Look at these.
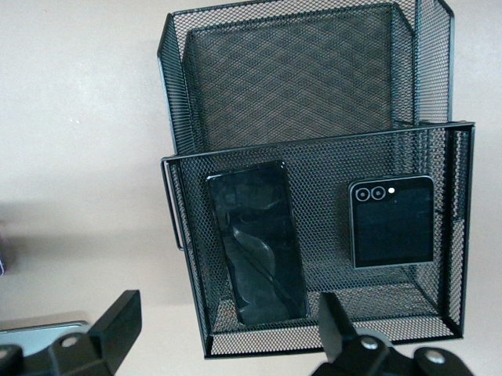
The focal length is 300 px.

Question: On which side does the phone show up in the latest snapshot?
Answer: Right

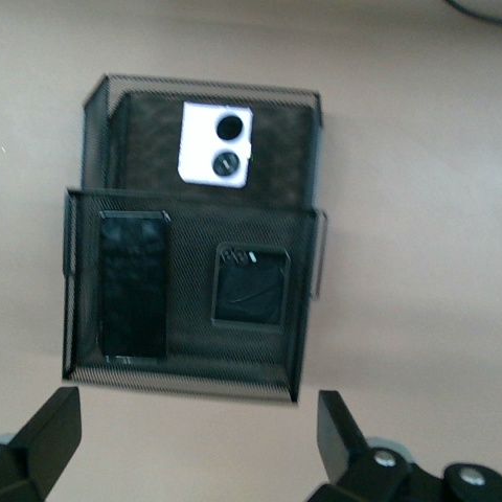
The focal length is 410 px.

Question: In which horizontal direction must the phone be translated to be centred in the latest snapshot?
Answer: Right

